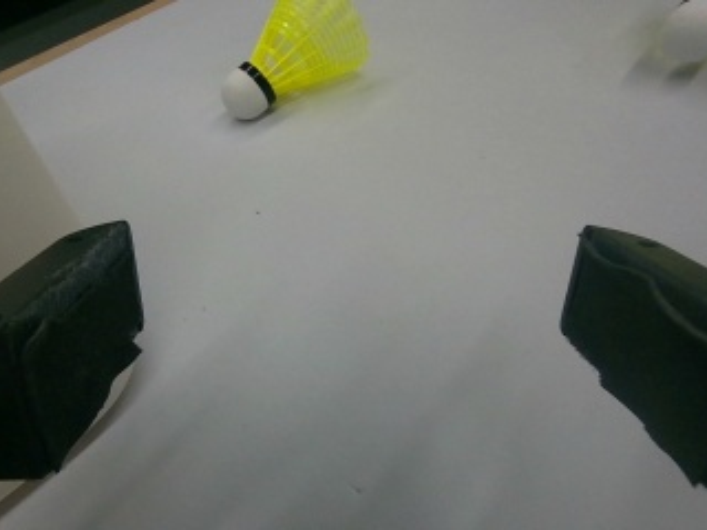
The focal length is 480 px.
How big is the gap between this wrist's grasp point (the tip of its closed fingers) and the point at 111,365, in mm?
56

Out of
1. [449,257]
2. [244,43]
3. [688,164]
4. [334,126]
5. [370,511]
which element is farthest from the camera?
[244,43]

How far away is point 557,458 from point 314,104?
214mm

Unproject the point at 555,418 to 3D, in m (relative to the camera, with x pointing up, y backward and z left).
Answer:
(-0.042, -0.135, -0.055)

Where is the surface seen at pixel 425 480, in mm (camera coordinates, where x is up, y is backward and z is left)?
(-56, -127, -18)

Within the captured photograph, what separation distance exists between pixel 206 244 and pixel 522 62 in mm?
205

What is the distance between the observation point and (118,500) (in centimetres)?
12.8

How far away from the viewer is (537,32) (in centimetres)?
30.4

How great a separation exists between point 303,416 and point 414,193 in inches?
4.25

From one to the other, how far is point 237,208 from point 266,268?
0.042 meters

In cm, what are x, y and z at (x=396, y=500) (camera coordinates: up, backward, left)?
(-6.0, -12.4, -1.1)

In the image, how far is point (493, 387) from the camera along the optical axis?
143mm

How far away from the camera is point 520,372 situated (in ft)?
0.479

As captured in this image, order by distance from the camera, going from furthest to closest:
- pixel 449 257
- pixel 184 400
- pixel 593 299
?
pixel 449 257 → pixel 184 400 → pixel 593 299

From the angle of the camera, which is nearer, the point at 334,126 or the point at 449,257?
the point at 449,257

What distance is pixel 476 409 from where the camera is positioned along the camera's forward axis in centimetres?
13.9

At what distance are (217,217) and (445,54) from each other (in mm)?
180

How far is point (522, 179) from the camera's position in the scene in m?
0.207

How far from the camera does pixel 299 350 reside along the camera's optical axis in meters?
0.158

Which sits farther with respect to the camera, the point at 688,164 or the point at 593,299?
the point at 688,164

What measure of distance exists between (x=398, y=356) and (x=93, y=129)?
24.3cm

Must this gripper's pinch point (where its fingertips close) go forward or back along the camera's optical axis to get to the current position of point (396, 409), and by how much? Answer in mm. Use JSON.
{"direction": "forward", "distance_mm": 29}

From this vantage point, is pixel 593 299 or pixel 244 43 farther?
pixel 244 43

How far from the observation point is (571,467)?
12.6 centimetres

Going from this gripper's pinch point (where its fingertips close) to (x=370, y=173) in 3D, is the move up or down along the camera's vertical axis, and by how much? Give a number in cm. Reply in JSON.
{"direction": "up", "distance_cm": 4.4}

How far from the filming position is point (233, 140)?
254mm

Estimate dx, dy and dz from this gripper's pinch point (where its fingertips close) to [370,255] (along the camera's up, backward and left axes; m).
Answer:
(0.006, -0.073, -0.005)
